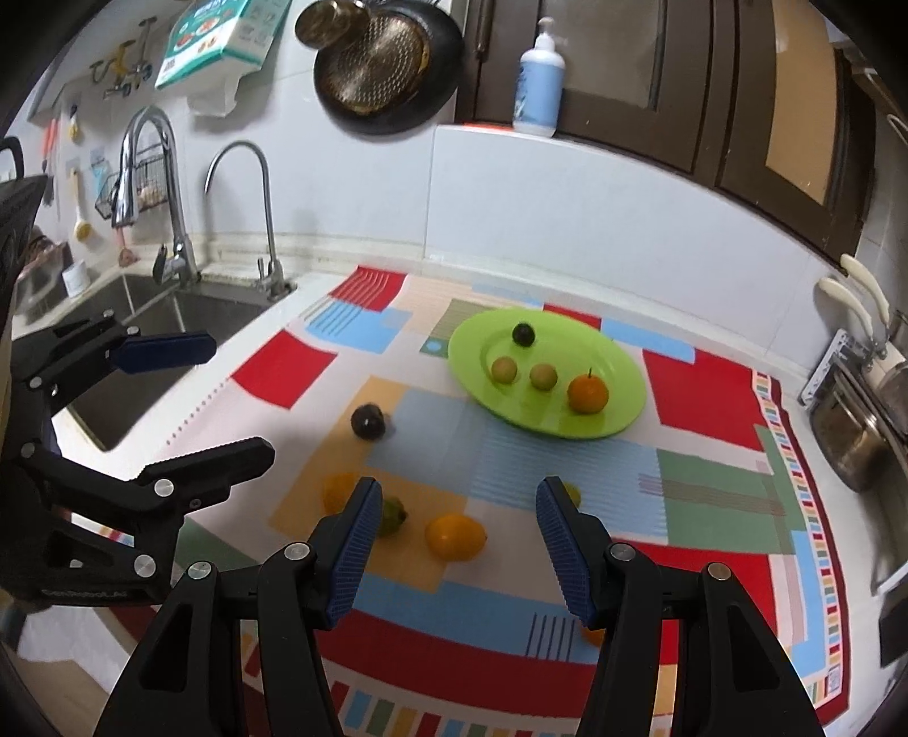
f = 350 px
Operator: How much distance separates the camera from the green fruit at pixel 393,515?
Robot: approx. 20.8 centimeters
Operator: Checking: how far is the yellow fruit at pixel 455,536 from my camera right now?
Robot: approx. 19.7 centimeters
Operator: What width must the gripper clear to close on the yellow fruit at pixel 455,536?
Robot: approx. 3.8 centimeters
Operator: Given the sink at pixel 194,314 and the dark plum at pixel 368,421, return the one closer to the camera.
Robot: the dark plum
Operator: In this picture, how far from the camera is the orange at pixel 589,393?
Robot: approx. 30.4 centimeters
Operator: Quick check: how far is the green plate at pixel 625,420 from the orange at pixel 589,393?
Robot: approx. 4.4 centimeters
